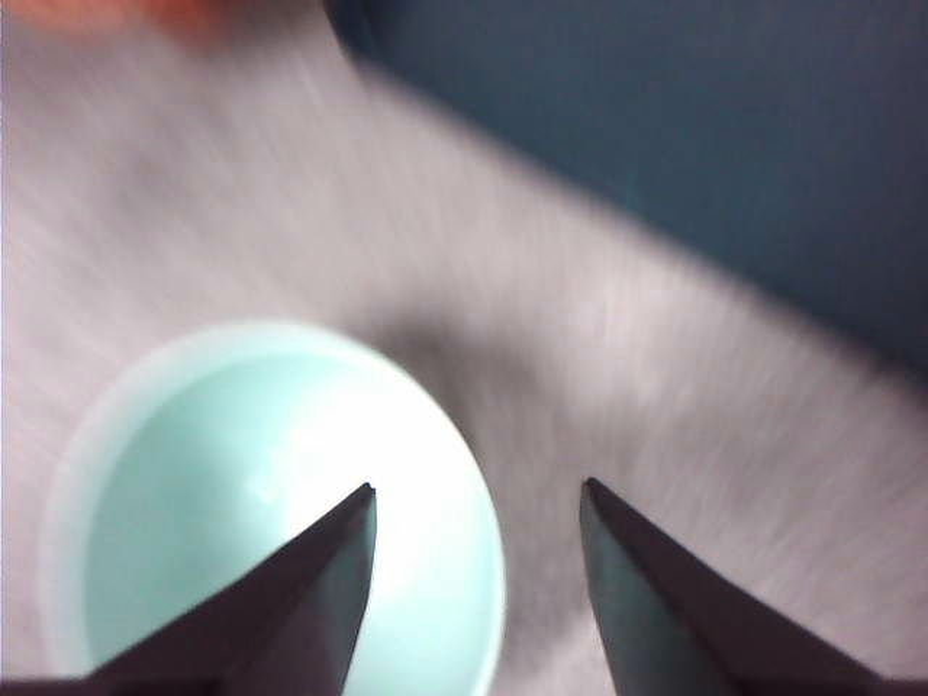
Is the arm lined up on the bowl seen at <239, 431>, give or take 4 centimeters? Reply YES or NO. NO
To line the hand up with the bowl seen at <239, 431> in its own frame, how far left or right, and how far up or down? 7.5 centimeters left, 2.7 centimeters down
